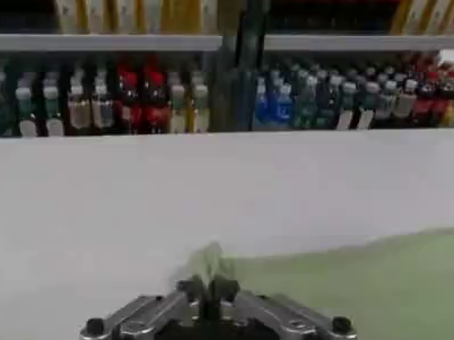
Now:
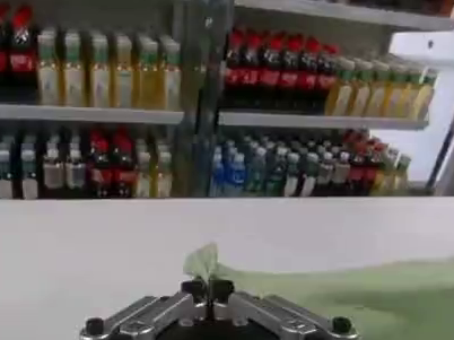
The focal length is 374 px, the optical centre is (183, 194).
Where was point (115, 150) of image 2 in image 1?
[146, 85]
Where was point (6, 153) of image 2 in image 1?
[27, 90]
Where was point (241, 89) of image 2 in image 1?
[291, 5]
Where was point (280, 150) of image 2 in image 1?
[334, 80]
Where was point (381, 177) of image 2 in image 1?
[452, 110]
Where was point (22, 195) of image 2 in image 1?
[46, 135]
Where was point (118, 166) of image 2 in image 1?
[149, 103]
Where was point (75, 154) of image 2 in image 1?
[101, 90]
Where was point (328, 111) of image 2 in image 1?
[395, 28]
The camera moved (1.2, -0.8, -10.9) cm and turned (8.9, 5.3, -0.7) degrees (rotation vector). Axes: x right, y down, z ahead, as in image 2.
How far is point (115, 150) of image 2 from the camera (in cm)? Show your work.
Same point in image 1: (146, 85)
Lens distortion: small
Without the rotation = (146, 85) rotated by (-8.9, -5.3, 0.7) degrees = (113, 144)
Disparity in y = 144 - 150 = -6 px, too small to triangulate
Estimated depth ≈ 121.5 cm
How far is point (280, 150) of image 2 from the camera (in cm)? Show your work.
Same point in image 1: (334, 80)
Lens distortion: small
Without the rotation = (334, 80) rotated by (-8.9, -5.3, 0.7) degrees = (292, 145)
Disparity in x = 292 - 280 = 12 px
Pixels from centre = 292 - 183 = 109 px
Depth = (focal length * move right - pixels from centre * move ahead) / disparity = (374 * 1.2 - 109 * (-10.9)) / 12 = (448.8 - (-1188.1)) / 12 = 1636.9 / 12 = 136.4 cm
